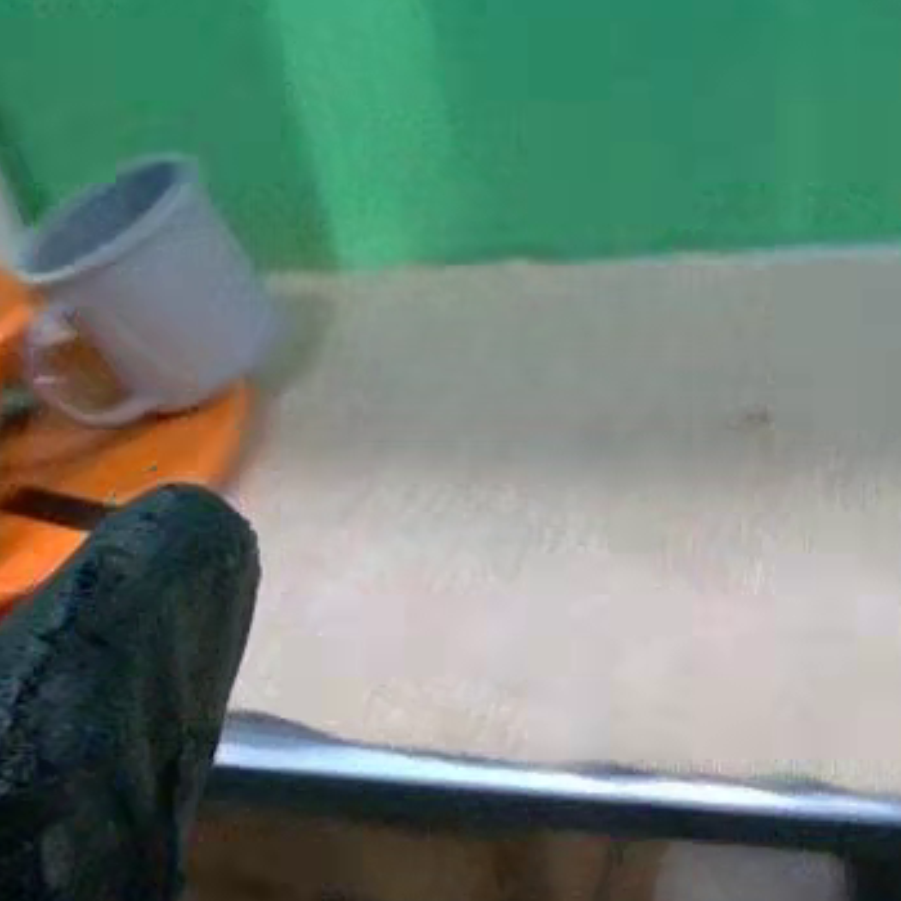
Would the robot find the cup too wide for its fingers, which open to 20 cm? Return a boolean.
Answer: False
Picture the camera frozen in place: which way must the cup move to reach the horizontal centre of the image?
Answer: Right
